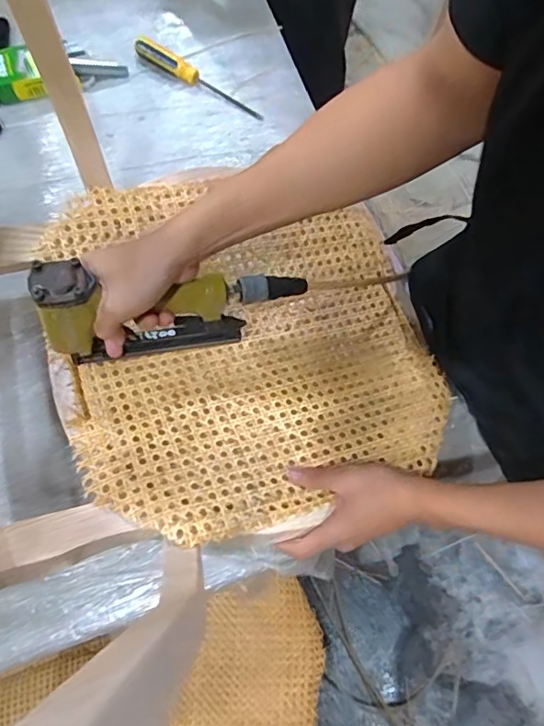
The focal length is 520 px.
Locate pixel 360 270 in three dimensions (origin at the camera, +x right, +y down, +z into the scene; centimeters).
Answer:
(11.7, -12.2, 68.5)

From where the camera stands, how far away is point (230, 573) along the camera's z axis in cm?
57.4

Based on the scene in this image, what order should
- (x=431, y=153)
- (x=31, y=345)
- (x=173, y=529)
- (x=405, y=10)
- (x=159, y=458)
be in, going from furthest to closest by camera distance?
(x=405, y=10), (x=31, y=345), (x=159, y=458), (x=173, y=529), (x=431, y=153)

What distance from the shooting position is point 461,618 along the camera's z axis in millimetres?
1264

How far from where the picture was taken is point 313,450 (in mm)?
559

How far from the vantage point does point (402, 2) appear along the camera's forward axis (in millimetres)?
2151

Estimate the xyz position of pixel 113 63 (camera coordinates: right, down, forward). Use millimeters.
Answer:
(-258, -486, 844)

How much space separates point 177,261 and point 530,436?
0.364 metres

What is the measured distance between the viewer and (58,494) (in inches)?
23.21

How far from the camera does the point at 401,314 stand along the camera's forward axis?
68.0 cm

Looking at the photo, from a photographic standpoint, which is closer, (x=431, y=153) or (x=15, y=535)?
(x=431, y=153)

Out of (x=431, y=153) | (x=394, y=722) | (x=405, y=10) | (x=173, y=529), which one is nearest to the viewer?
(x=431, y=153)

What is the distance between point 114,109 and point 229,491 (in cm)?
63.7

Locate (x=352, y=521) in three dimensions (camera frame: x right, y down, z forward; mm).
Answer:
(77, 152, 498)

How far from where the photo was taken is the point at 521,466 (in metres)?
0.550

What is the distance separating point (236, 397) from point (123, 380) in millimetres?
125

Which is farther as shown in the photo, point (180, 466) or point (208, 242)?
point (180, 466)

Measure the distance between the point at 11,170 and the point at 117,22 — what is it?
1.101ft

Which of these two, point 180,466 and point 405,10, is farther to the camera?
point 405,10

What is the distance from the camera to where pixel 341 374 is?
62.3 cm

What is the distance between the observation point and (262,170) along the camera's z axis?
42.4 cm

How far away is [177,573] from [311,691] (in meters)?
0.612

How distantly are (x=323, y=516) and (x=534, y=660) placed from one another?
1.086 meters
